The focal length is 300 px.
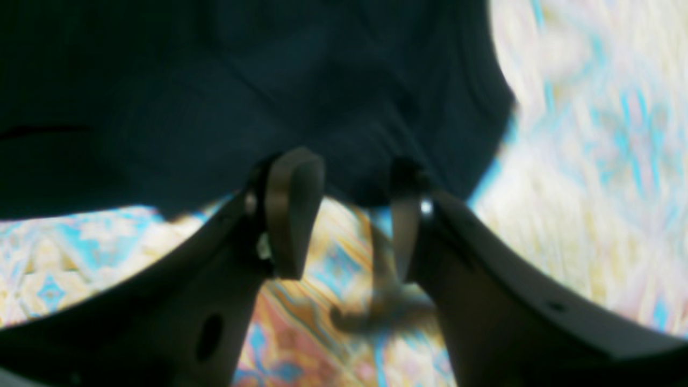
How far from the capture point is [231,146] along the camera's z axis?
0.222 meters

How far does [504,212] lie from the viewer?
0.183 meters

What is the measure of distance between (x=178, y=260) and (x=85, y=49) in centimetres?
29.9

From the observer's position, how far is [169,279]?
0.061 m

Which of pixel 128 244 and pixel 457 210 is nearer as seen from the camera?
pixel 457 210

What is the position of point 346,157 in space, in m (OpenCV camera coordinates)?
(0.002, -0.025, 0.204)

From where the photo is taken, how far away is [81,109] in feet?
0.814

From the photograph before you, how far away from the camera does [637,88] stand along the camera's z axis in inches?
6.92

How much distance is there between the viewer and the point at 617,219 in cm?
17.1

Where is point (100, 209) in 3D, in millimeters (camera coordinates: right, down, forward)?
(-198, 12, 237)

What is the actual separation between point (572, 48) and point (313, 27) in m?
0.173

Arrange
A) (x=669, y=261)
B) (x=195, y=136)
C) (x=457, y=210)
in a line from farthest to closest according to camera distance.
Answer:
1. (x=195, y=136)
2. (x=669, y=261)
3. (x=457, y=210)

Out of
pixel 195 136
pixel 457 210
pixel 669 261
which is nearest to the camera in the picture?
pixel 457 210

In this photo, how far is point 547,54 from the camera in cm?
18.6

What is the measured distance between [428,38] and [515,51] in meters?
0.056

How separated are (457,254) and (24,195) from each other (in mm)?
353

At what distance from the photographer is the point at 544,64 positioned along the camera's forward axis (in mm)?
186

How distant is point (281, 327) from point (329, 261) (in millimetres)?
57

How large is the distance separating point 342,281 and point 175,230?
13.3 cm

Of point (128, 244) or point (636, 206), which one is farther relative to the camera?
point (128, 244)

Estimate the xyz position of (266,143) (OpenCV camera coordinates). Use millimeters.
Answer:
(-58, -38, 218)

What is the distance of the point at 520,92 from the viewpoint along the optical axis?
187 mm

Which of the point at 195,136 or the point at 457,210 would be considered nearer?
the point at 457,210
